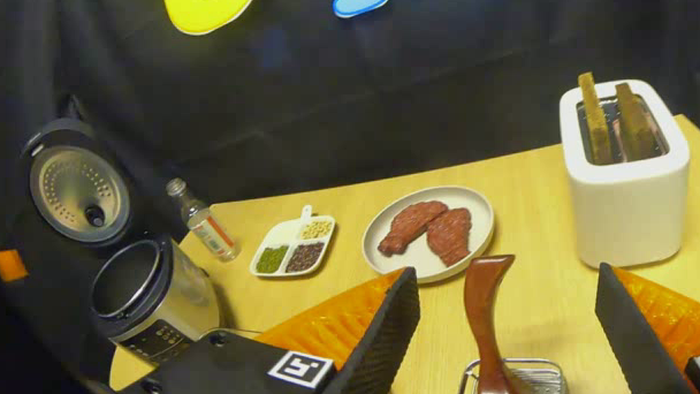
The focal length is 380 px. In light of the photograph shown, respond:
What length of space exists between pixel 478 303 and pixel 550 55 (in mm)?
560

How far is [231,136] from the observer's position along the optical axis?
854mm

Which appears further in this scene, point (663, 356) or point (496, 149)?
point (496, 149)

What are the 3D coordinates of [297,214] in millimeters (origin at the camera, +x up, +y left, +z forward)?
(-44, 110, 760)

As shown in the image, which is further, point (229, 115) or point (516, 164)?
point (229, 115)

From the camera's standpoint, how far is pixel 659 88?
1.649 ft

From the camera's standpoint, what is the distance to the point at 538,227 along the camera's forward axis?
0.441m

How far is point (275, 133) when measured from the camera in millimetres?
808

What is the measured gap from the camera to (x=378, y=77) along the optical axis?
670mm

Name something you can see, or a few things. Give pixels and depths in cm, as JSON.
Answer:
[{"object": "small divided dish", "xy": [294, 245], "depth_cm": 65.1}, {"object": "wooden spoon", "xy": [489, 343], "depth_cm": 22.8}, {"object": "white toaster", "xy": [624, 189], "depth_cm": 25.1}, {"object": "small bottle", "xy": [198, 222], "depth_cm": 68.1}]

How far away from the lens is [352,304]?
13.0 centimetres

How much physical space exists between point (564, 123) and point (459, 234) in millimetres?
224

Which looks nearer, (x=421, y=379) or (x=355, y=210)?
(x=421, y=379)

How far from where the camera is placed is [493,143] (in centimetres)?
67.3

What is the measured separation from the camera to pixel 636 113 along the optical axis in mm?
248

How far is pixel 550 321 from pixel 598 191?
0.171 m

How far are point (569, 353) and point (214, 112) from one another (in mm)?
851

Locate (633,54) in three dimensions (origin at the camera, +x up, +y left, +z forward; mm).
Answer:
(296, -519, 486)
